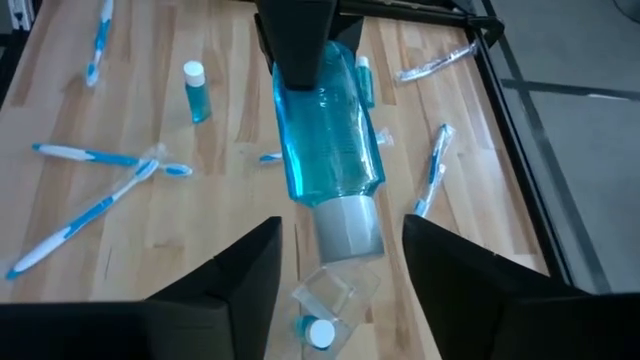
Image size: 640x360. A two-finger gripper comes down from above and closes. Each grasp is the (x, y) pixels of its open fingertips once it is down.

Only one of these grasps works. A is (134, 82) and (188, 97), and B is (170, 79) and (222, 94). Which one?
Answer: B

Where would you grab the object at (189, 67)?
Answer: [[177, 90], [215, 85]]

